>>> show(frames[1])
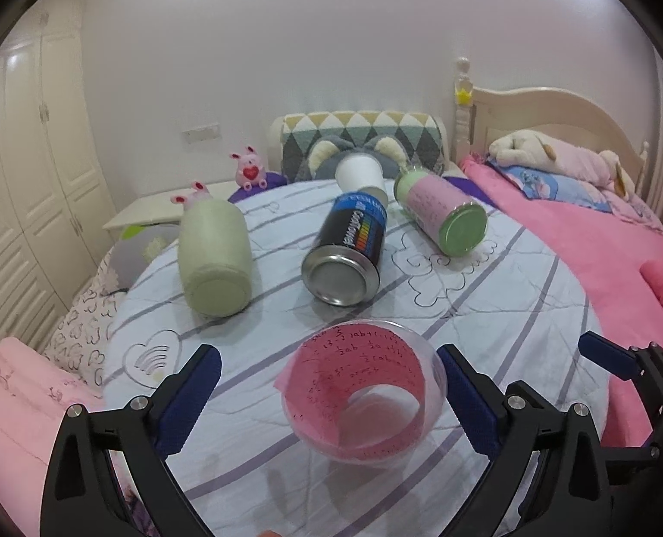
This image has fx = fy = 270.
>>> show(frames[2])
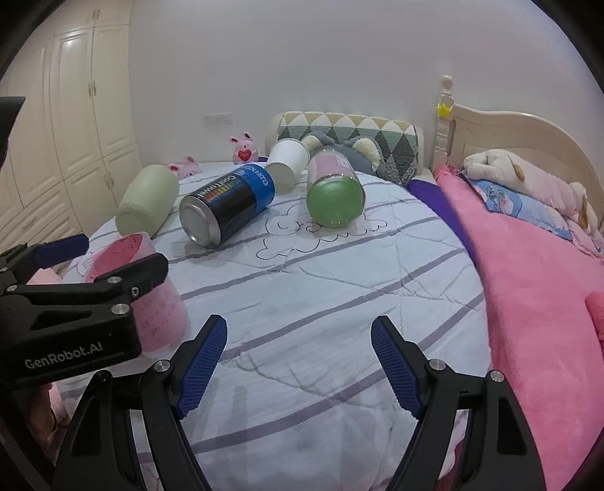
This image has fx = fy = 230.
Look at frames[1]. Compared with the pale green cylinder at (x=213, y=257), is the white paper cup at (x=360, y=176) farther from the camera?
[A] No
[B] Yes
B
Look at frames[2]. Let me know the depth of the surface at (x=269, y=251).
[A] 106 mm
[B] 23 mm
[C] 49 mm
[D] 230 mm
D
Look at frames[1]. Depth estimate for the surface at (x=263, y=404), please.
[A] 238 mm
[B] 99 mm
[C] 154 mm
C
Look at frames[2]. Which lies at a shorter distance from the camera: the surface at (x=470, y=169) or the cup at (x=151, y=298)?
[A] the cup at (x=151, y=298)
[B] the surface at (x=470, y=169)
A
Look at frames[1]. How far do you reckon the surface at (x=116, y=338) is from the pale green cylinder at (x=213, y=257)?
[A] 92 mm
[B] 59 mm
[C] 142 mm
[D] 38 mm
C
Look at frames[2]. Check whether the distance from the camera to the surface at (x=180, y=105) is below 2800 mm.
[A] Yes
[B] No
A
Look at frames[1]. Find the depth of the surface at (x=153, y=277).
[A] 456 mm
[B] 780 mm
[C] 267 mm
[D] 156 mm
C
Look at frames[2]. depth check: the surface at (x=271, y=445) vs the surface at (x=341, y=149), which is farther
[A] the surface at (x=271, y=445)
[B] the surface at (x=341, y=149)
B
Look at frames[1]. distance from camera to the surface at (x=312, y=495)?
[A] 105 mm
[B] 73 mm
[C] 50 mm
A
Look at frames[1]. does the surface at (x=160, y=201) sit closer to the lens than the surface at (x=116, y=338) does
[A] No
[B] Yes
A
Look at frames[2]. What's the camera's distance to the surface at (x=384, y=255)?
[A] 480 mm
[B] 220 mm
B
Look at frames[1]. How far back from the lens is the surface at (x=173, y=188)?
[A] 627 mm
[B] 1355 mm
B
